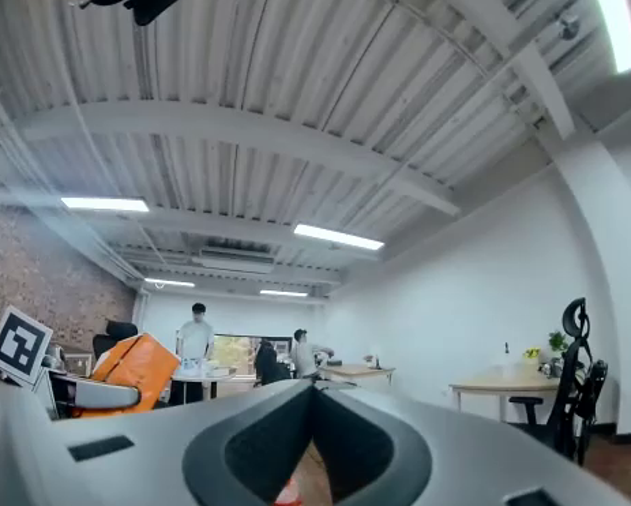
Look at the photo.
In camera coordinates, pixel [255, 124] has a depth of 61.8 inches.
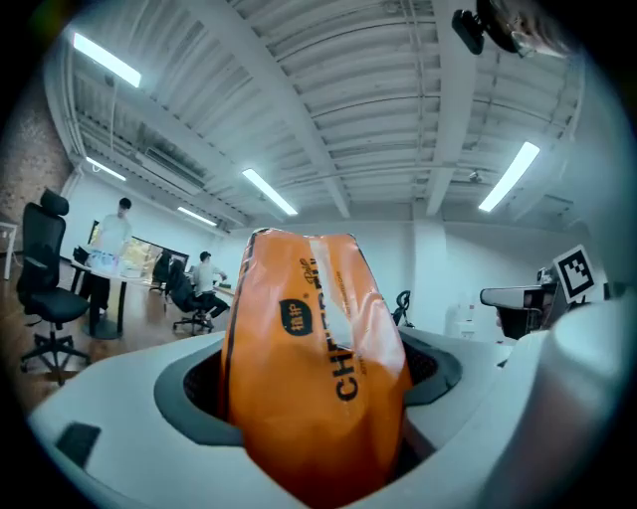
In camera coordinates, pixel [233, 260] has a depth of 166.5 inches.
